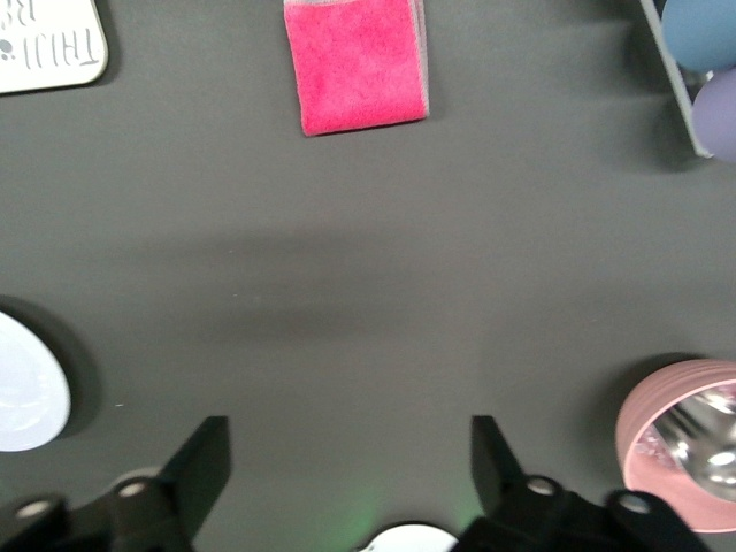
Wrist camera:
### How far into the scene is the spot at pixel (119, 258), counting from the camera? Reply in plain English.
In camera coordinates, the spot at pixel (119, 258) has a depth of 50.7 cm.

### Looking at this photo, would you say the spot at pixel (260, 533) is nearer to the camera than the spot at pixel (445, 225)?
nope

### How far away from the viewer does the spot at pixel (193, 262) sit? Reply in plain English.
The distance between the lens and the spot at pixel (193, 262) is 50.3 cm.

